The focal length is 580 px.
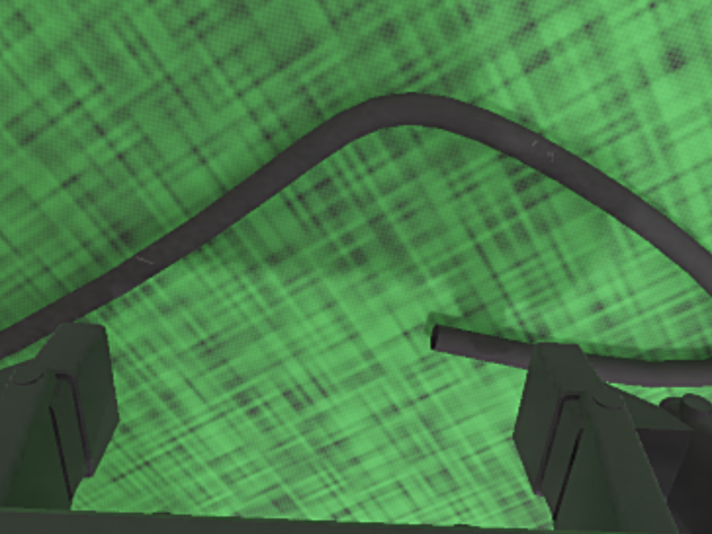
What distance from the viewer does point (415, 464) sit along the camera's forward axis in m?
0.166

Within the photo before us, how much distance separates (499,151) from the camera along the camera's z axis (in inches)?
4.88

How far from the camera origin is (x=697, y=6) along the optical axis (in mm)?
117

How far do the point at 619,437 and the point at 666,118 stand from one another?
0.232 ft

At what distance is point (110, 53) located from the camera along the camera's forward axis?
0.382 ft

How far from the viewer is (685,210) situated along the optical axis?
0.135 meters

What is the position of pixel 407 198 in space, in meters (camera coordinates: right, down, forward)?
(0.011, -0.015, 0.132)

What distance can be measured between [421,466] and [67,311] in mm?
103

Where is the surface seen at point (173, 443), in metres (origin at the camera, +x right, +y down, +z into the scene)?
(-0.051, 0.049, 0.161)

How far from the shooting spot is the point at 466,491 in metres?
0.171

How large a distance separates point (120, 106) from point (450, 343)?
0.092 meters

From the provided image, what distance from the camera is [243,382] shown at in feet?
0.502

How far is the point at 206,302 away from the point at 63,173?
0.044m

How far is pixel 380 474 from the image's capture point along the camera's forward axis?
16.8cm

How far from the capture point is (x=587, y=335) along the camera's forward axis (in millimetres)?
149

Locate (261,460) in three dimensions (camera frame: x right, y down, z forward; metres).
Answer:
(-0.027, 0.054, 0.165)

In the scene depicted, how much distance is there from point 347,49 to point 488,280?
6.3cm
